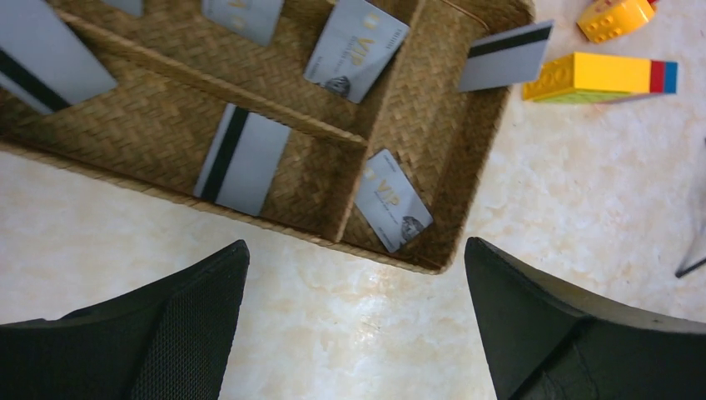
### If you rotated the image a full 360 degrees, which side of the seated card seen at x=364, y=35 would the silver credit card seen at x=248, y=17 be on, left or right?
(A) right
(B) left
(B) left

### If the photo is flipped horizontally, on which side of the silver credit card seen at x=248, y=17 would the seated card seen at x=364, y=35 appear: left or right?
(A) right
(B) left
(B) left

